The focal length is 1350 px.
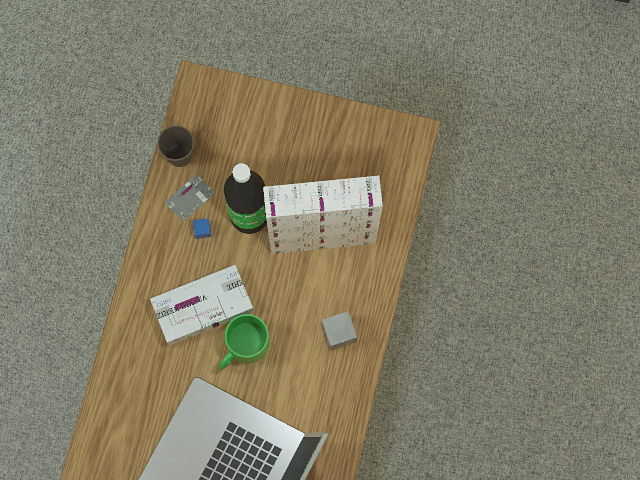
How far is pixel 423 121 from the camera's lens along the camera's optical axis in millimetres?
2686

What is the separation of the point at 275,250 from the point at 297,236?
0.347 ft

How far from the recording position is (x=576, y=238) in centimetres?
336.7

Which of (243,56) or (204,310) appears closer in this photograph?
(204,310)

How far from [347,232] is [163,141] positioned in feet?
1.346

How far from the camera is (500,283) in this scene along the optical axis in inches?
131.50

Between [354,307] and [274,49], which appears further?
[274,49]

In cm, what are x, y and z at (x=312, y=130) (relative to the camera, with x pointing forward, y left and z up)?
(268.1, 1.5, 21.7)

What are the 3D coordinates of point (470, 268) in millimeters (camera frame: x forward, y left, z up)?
(3349, -373, -71)

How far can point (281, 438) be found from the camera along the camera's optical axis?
2.528 meters

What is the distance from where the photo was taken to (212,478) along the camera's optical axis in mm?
2510

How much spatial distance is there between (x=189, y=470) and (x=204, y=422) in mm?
93

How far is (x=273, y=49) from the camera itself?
348.0cm

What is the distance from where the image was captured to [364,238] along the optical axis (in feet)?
8.442

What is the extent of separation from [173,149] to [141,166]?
75.7 centimetres

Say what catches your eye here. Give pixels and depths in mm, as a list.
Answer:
- cube [202, 228]: 2603 mm
- box [201, 305]: 2557 mm

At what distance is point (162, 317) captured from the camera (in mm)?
2551

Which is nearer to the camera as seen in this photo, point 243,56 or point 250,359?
point 250,359
